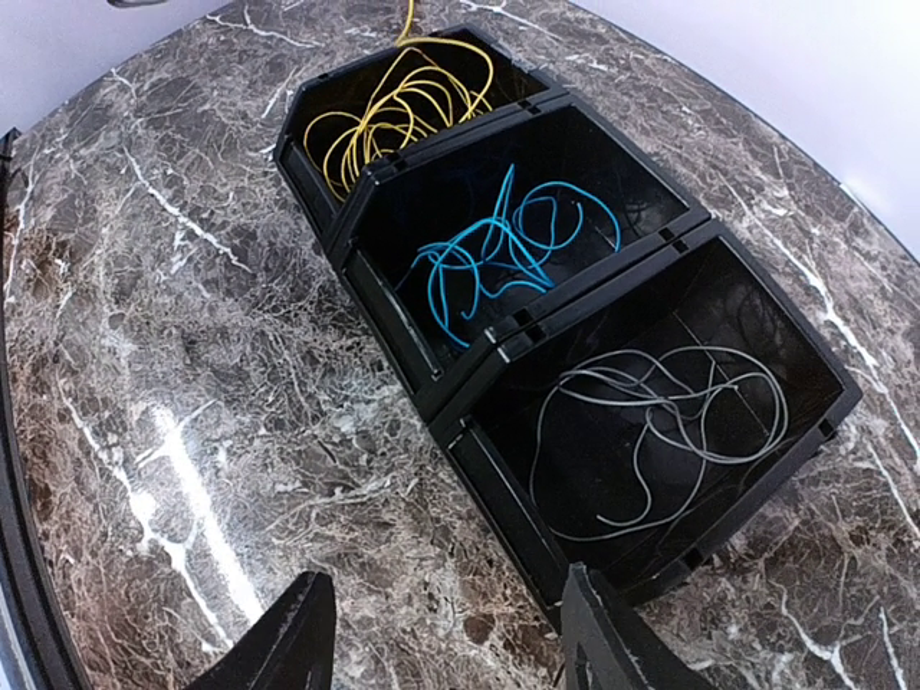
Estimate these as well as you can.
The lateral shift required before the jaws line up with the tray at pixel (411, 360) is 0.02m to the left.
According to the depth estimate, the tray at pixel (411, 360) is 0.25m from the camera.
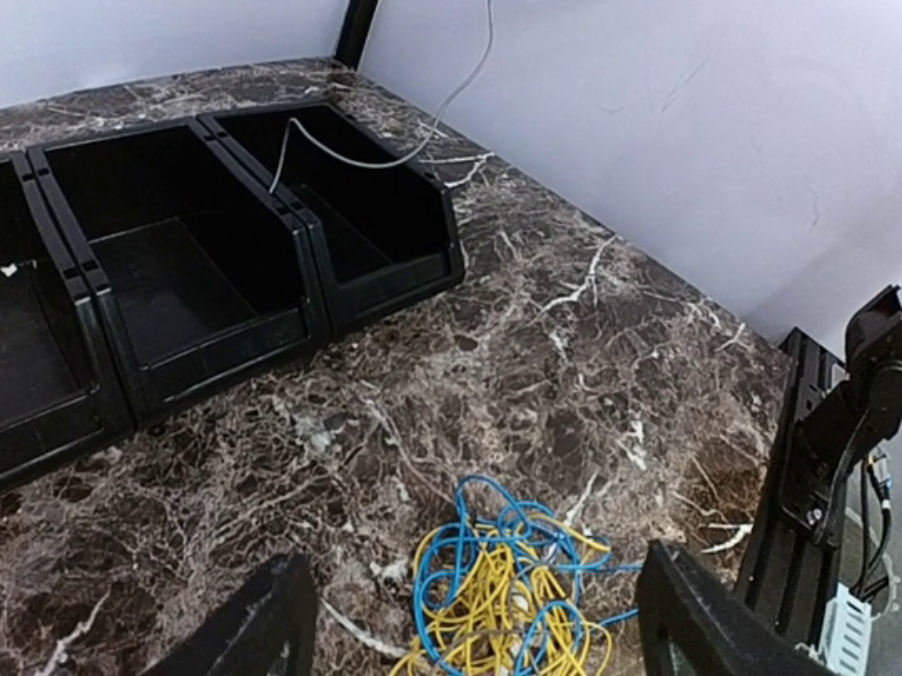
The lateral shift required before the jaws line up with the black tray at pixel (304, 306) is 0.09m to the left.
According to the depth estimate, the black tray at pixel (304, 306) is 0.30m from the camera.
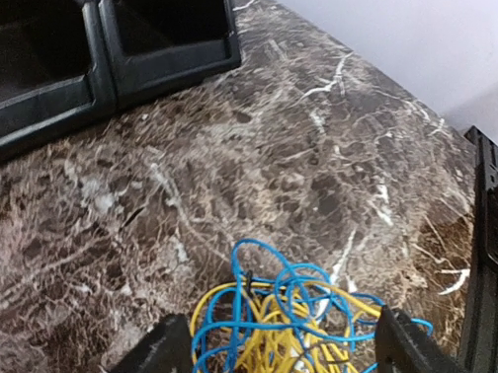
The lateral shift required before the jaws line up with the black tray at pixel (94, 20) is 0.11m to the left.
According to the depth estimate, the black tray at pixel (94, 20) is 0.16m from the camera.
